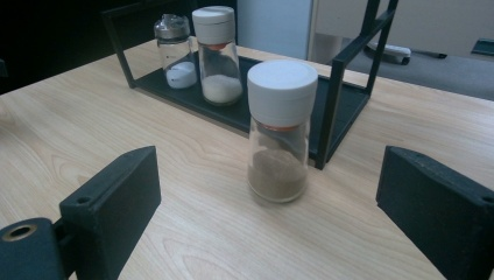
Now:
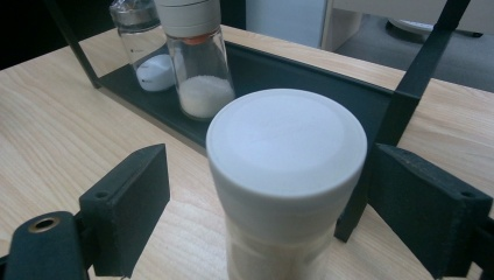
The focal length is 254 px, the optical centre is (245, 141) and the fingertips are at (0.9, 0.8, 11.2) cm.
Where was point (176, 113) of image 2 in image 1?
[199, 101]
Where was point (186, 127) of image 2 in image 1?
[209, 109]
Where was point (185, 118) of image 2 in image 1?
[207, 104]
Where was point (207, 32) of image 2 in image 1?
[226, 41]
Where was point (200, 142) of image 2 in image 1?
[219, 118]
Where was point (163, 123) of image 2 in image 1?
[190, 109]
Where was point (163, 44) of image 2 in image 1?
[187, 54]
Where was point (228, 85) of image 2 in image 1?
[239, 81]
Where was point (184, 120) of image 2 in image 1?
[206, 105]
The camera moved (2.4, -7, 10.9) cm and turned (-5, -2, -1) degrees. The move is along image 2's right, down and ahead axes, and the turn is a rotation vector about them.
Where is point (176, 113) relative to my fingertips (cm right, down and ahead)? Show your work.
Same point in image 1: (199, 101)
Lens distortion: small
Without the rotation = (199, 101) rotated by (5, 2, 1) degrees = (208, 77)
Parallax in y = 77 − 113 = -36 px
Pixels from centre = 77 − 141 = -64 px
Depth = (focal length × move down − pixels from centre × move ahead) / parallax = (254 × (-7) − (-64) × 10.9) / (-36) = (-1778 − (-697.6)) / (-36) = -1080.4 / (-36) = 30.0 cm
Right of the camera = (x − centre x) × depth / focal length = (176 − 245) × 30.0 / 254 = -8.1 cm
Down from the camera = (y − centre y) × depth / focal length = (113 − 141) × 30.0 / 254 = -3.3 cm
From the fingertips = (right, down, depth) − fingertips = (-8.1, -3.3, 30.0) − (0.9, 0.8, 11.2) = (-9.0, -4.1, 18.8) cm
Between the fingers? no
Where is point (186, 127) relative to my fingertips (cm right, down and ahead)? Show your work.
Same point in image 1: (209, 109)
Lens distortion: small
Without the rotation = (209, 109) rotated by (5, 2, 1) degrees = (218, 86)
Parallax in y = 86 − 127 = -41 px
Pixels from centre = 86 − 141 = -55 px
Depth = (focal length × move down − pixels from centre × move ahead) / parallax = (254 × (-7) − (-55) × 10.9) / (-41) = (-1778 − (-599.5)) / (-41) = -1178.5 / (-41) = 28.7 cm
Right of the camera = (x − centre x) × depth / focal length = (186 − 245) × 28.7 / 254 = -6.7 cm
Down from the camera = (y − centre y) × depth / focal length = (127 − 141) × 28.7 / 254 = -1.6 cm
From the fingertips = (right, down, depth) − fingertips = (-6.7, -1.6, 28.7) − (0.9, 0.8, 11.2) = (-7.6, -2.4, 17.5) cm
Between the fingers? no
